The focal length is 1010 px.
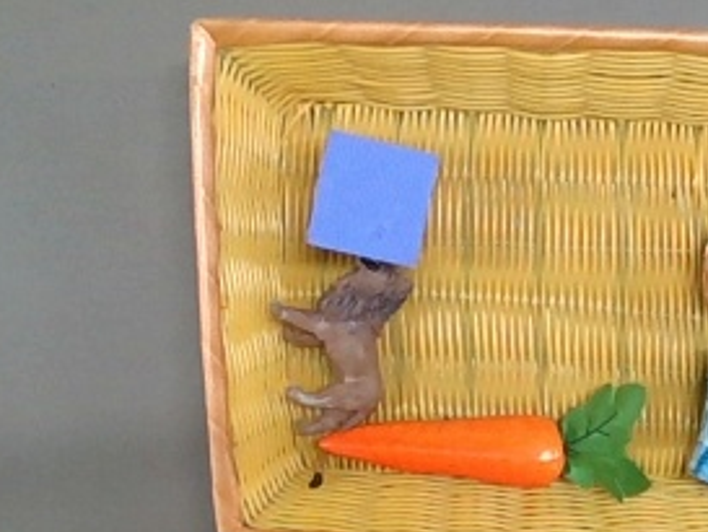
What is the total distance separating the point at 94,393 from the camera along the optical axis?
2.085 ft

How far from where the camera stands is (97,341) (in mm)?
635

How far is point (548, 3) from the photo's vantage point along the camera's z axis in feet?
1.967

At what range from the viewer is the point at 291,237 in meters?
0.608

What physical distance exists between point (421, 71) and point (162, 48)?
16.3 cm

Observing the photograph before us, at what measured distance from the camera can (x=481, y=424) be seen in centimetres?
58.3

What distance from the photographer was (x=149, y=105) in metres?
0.632

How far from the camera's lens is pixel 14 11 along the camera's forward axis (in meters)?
0.644

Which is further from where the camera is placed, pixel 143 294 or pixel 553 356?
pixel 143 294

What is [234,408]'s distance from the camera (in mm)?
563

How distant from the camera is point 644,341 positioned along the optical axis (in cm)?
58.5

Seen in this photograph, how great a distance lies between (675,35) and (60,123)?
359mm

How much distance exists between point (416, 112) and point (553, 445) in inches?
8.22

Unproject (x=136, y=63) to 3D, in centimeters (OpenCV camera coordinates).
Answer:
(-12.4, -11.6, 63.4)

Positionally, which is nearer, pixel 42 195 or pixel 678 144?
pixel 678 144

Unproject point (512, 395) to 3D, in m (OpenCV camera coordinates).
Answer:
(0.095, 0.078, 0.596)

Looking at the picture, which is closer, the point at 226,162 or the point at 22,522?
the point at 226,162

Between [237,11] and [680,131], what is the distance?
0.880ft

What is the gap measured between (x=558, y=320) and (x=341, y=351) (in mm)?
130

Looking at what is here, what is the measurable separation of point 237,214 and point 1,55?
0.182 m

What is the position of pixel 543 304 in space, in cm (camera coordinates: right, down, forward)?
(11.3, 2.3, 59.4)
